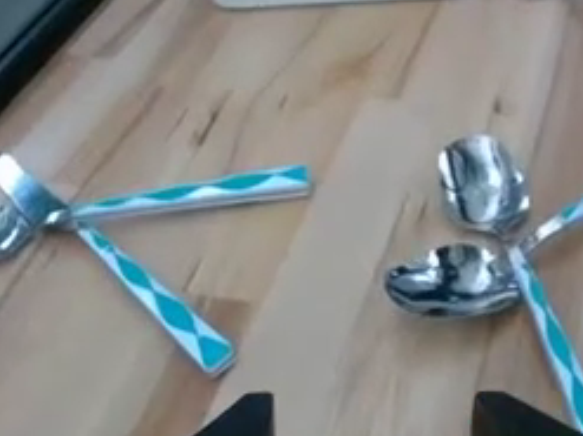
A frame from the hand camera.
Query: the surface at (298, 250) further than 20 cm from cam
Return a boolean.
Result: True
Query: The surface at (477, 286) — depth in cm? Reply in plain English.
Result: Around 30.1 cm.
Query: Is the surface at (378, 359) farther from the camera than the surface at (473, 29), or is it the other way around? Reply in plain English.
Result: Looks like the surface at (473, 29).
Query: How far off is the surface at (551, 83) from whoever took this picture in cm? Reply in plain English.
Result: The surface at (551, 83) sits about 40.4 cm away.
